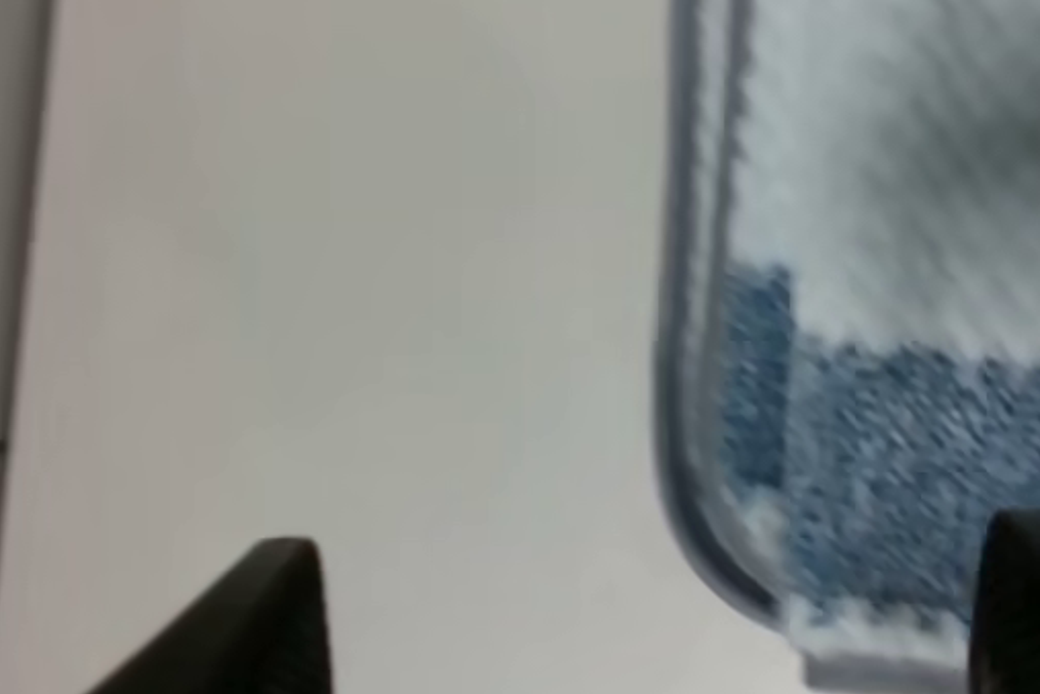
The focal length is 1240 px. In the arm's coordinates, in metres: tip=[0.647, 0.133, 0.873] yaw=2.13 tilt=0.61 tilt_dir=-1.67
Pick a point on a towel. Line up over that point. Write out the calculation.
Towel: pixel (973, 101)
Going straight down, the gripper lands at: (888, 478)
Offset right in the picture ≈ 0.012 m
Offset up in the picture ≈ 0.059 m
Picture right, in the arm's axes = (cos(yaw), sin(yaw)) = (cos(2.13), sin(2.13)) = (-0.531, 0.848)
Picture up, in the arm's axes = (-sin(yaw), cos(yaw)) = (-0.848, -0.531)
Move = offset right × picture right + offset up × picture up = 0.012 × (-0.531, 0.848) + 0.059 × (-0.848, -0.531) = (-0.056, -0.021) m
Goal = tip + move = (0.647, 0.133) + (-0.056, -0.021) = (0.591, 0.112) m
Distance to move = √((-0.056)² + (-0.021)²) = 0.060 m
Lined up already (within 0.02 m)? 0.060 ≥ 0.02, so no
